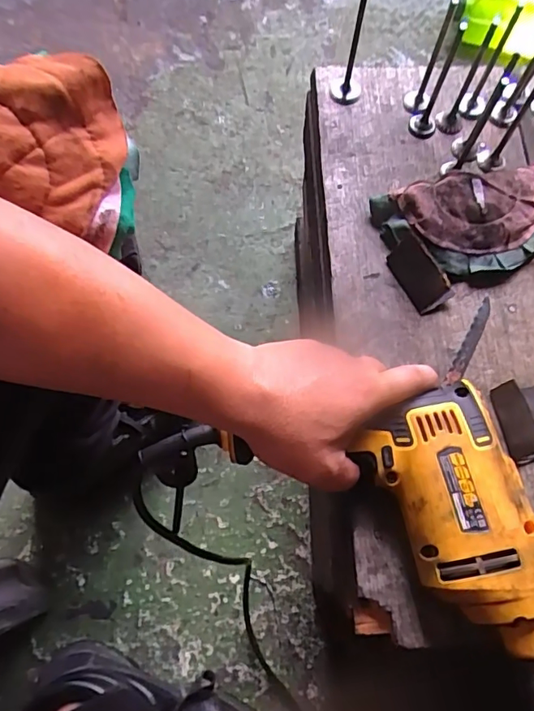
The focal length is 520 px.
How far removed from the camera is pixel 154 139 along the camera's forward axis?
0.82 meters

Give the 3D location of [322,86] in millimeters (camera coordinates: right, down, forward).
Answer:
(55, -267, 509)

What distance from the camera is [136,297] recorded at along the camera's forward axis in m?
0.28

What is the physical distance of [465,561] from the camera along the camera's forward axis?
0.32 metres

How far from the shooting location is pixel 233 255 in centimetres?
78.8

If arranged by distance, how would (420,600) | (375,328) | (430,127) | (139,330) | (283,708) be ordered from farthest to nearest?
1. (283,708)
2. (430,127)
3. (375,328)
4. (420,600)
5. (139,330)

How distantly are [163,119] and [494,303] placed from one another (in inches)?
25.65

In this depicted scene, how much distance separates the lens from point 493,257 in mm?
442

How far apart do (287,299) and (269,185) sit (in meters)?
0.20

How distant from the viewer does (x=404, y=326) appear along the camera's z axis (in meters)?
0.43

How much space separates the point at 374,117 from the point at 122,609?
2.048ft

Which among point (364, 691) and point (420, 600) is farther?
point (364, 691)

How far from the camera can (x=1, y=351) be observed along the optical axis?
0.26 metres

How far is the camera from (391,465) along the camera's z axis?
0.35m

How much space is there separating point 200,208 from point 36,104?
526mm

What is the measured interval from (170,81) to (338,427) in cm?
75.3

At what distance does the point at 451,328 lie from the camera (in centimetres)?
43.5

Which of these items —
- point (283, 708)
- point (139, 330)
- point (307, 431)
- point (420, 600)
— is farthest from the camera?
point (283, 708)

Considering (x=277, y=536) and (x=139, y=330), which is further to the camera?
(x=277, y=536)

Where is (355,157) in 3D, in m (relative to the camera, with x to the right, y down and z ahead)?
(0.083, -0.188, 0.485)

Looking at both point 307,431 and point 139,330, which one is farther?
point 307,431

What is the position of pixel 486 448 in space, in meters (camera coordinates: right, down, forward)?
(0.147, 0.062, 0.341)

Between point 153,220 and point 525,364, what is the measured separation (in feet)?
1.94
